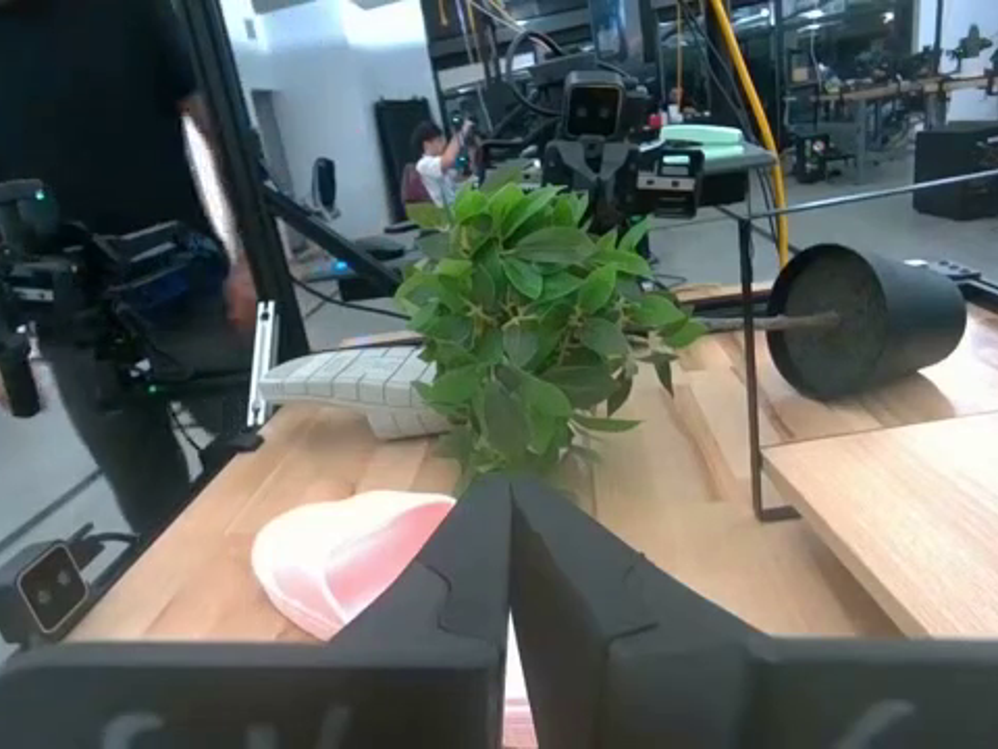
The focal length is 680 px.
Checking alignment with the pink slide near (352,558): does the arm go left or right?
Left.

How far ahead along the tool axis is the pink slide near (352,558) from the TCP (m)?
0.205 metres.

